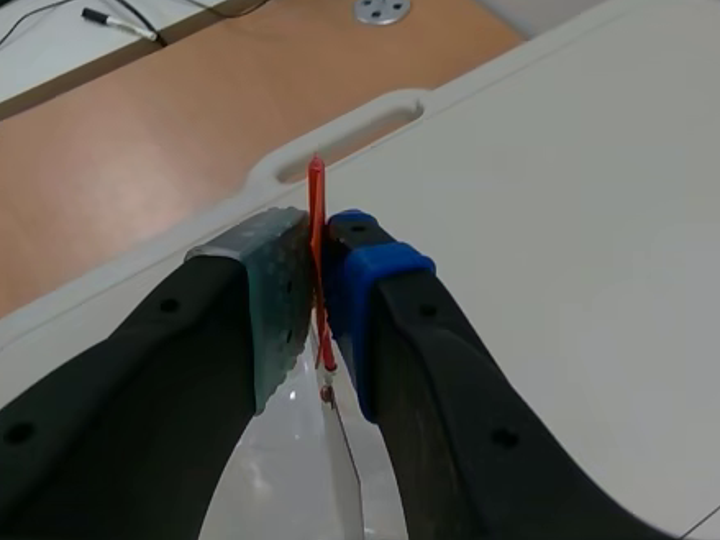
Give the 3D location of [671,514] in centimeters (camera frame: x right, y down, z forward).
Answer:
(13.3, 10.5, 27.7)

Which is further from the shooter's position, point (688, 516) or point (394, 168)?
point (394, 168)

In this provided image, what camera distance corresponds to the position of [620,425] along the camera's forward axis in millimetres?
298

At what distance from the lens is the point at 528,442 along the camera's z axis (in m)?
0.065

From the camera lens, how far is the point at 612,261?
13.49 inches

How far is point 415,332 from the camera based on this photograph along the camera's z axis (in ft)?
0.278

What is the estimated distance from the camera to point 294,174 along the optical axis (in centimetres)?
40.8

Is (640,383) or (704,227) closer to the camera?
(640,383)

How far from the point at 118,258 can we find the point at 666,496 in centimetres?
30.6

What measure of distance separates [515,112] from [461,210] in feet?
0.277

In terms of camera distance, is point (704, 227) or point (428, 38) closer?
point (704, 227)

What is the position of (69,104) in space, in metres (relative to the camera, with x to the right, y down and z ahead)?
(-0.359, -0.205, 0.788)

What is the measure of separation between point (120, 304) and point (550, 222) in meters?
0.244

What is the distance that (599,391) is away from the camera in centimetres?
30.8

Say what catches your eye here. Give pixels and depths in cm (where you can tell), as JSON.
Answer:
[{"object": "thin orange handle", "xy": [317, 242], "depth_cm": 12.8}, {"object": "clear beaker", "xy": [276, 521]}]

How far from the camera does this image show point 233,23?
83.5 centimetres

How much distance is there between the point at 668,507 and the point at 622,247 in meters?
0.134

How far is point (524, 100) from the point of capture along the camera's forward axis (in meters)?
0.407
